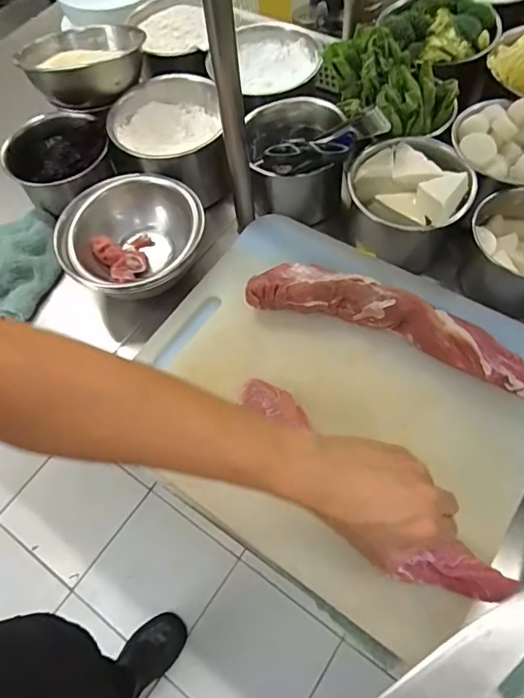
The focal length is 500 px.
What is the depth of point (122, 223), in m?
0.567
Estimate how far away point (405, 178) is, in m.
0.531
